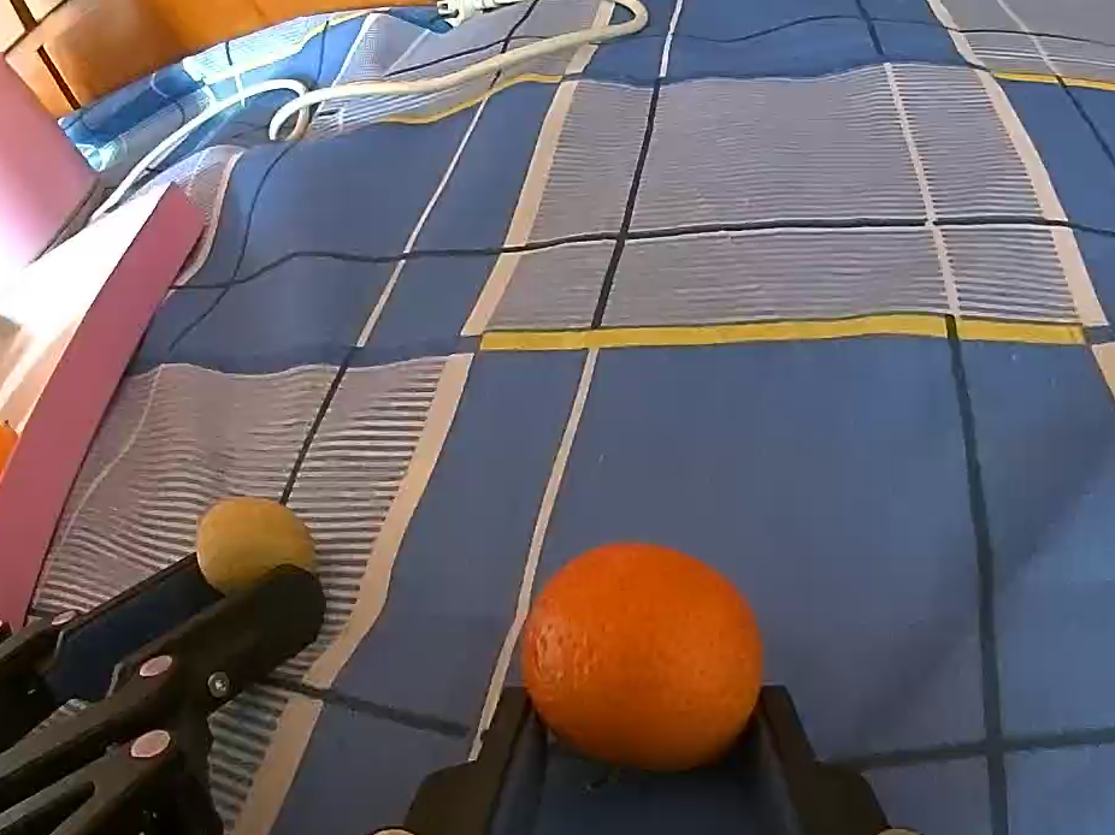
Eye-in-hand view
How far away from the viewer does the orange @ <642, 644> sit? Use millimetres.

I'd say 105 mm.

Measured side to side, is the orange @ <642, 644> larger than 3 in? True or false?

False.

